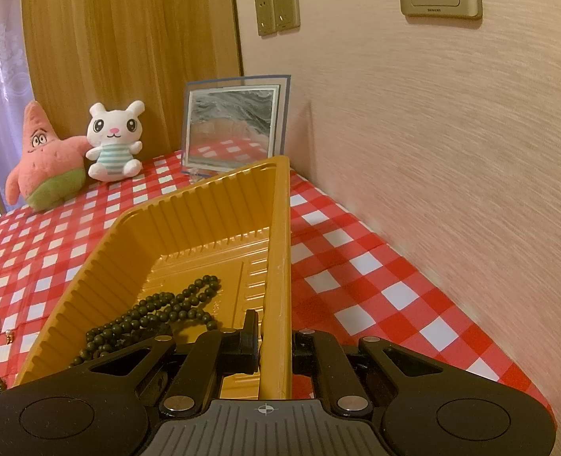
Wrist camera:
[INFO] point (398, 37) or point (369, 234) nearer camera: point (398, 37)
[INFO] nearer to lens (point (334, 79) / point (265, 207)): point (265, 207)
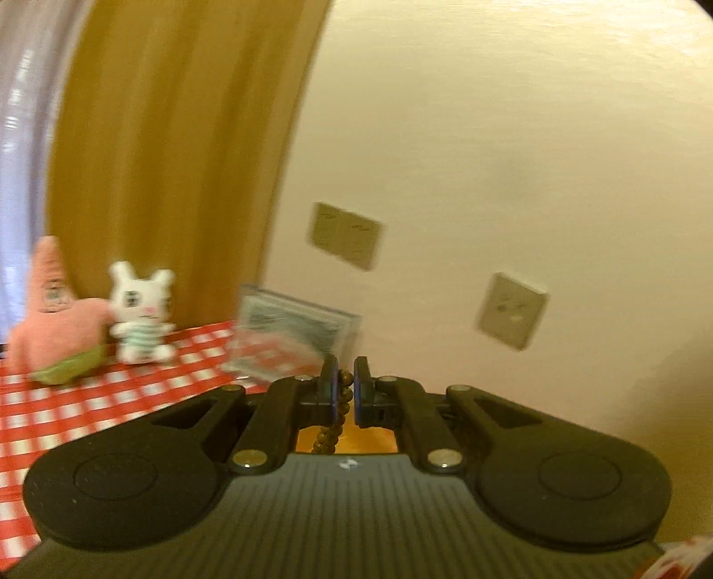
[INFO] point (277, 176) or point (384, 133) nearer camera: point (384, 133)
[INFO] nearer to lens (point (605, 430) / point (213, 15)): point (605, 430)
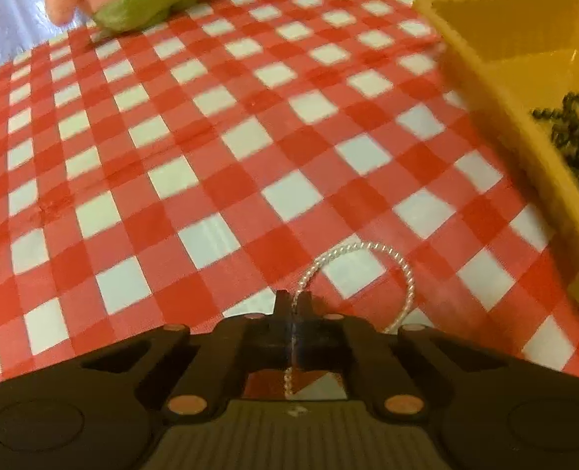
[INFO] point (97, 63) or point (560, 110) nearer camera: point (560, 110)
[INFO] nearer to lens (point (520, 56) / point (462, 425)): point (462, 425)
